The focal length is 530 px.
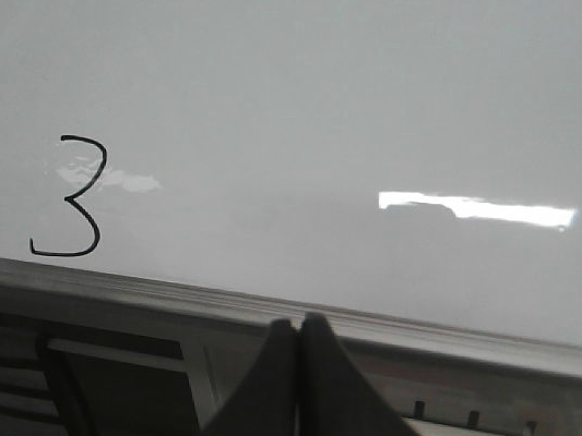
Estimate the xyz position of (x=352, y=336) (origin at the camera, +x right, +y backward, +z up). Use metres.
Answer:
(0.037, -0.323, -0.072)

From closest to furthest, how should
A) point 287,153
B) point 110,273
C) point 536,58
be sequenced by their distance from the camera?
point 536,58, point 287,153, point 110,273

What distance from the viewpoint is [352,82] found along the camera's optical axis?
12.63 inches

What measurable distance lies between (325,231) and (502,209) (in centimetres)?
10.3

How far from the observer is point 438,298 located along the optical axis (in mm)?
314

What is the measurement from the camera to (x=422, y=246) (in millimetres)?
315

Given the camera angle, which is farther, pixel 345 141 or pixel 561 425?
pixel 561 425

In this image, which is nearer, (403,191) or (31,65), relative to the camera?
(403,191)

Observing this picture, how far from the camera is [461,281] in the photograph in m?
0.31

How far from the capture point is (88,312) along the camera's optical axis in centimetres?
38.4

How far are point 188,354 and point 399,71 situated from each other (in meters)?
0.27

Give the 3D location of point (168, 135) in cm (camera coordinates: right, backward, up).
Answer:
(-8.0, -35.3, 5.4)

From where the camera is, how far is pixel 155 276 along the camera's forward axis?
0.36 m

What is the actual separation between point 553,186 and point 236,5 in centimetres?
21.8

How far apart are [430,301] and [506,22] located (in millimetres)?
163

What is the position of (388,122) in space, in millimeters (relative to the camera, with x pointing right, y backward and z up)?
(58, -316, 57)

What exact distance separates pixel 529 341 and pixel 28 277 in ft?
1.07

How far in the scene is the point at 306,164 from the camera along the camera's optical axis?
331 millimetres

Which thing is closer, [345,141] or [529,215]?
[529,215]

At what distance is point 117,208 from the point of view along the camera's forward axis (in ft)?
1.20

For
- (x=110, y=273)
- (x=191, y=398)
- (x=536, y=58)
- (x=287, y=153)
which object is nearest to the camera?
(x=536, y=58)

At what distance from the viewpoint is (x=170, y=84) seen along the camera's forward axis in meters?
0.35

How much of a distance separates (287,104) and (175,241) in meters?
0.12
